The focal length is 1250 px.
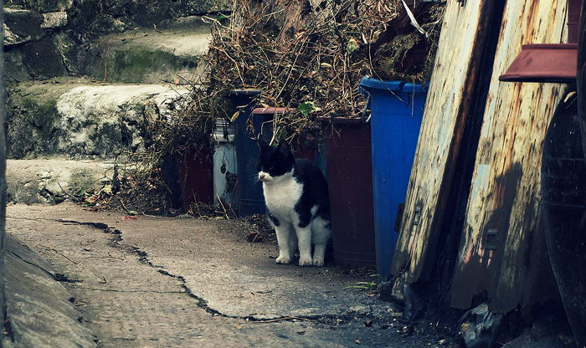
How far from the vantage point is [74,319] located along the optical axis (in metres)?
5.19

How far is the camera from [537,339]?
14.6 ft

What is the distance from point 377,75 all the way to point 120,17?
10511mm

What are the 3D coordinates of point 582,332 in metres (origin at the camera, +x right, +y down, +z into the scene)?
(0.92, 0.50, 3.98)

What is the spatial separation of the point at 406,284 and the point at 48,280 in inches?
67.9

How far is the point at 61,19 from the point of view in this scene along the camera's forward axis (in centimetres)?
1608

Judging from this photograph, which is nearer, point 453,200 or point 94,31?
point 453,200

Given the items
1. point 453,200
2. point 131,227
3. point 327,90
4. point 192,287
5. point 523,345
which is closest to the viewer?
point 523,345

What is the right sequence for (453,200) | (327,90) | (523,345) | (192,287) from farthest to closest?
(327,90) → (192,287) → (453,200) → (523,345)

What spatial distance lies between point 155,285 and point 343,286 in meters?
1.03

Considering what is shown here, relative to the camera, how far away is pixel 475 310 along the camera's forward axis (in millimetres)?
4855

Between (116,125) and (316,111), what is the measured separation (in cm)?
643

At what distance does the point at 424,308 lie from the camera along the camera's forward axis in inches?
219

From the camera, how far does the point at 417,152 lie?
602cm

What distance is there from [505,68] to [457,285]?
35.3 inches

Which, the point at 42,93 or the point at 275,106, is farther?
the point at 42,93

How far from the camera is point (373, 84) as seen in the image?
20.5ft

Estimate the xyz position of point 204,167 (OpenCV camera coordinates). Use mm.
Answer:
(-831, -59, 11773)

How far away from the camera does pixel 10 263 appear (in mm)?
5617

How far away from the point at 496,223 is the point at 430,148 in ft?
3.01

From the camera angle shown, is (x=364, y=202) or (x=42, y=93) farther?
(x=42, y=93)

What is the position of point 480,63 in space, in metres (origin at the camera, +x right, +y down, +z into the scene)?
(0.80, -0.47, 5.36)

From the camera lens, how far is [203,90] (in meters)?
11.9
